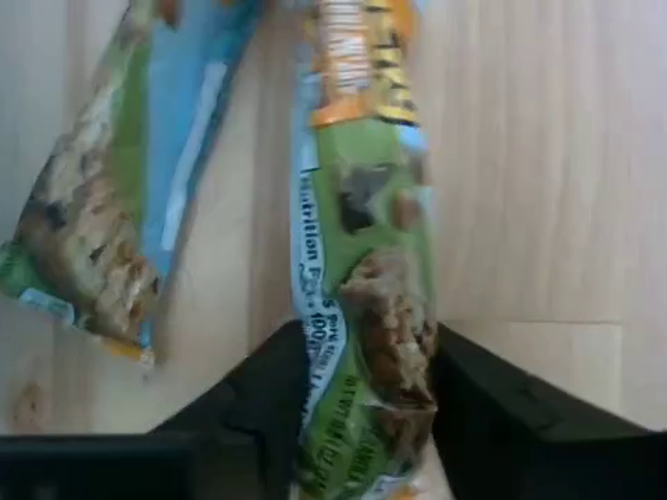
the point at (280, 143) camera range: 11 centimetres.
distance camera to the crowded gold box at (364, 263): No crowded gold box in this image.
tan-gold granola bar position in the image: (366, 238)
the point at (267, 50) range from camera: 10 centimetres.
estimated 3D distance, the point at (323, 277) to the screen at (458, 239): Screen not visible.
